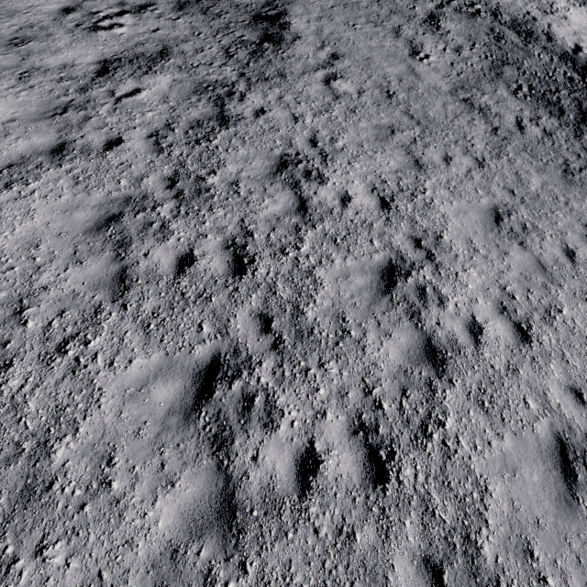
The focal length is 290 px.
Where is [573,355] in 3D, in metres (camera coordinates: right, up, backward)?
(5.53, -1.22, -5.80)

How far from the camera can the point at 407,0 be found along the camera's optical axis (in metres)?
15.0

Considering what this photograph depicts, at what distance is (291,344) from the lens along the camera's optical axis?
5.10 m

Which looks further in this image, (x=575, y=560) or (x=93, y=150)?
(x=93, y=150)

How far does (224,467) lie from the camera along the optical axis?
13.2 feet

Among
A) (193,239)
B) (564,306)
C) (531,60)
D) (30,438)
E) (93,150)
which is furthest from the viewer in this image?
(531,60)

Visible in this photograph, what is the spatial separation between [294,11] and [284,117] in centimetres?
825

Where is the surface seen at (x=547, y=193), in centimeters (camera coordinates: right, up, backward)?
(745, 295, -862)

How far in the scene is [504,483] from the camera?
4.41 meters

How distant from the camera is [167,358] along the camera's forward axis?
15.4 ft

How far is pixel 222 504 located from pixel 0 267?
541 cm

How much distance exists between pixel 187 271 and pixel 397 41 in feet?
46.3

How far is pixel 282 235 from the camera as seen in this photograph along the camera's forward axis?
6387 millimetres

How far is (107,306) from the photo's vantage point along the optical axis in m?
5.00

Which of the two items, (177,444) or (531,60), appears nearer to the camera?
(177,444)

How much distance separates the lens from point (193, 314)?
5.14 metres

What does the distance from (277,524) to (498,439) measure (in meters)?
3.69

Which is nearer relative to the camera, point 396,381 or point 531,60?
point 396,381

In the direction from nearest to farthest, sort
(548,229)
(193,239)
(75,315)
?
(75,315) → (193,239) → (548,229)

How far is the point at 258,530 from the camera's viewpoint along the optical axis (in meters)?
3.73

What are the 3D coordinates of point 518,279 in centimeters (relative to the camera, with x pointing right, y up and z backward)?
(512, 32, -668)

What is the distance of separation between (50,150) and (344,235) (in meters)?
7.02

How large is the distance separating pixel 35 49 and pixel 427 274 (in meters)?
13.1
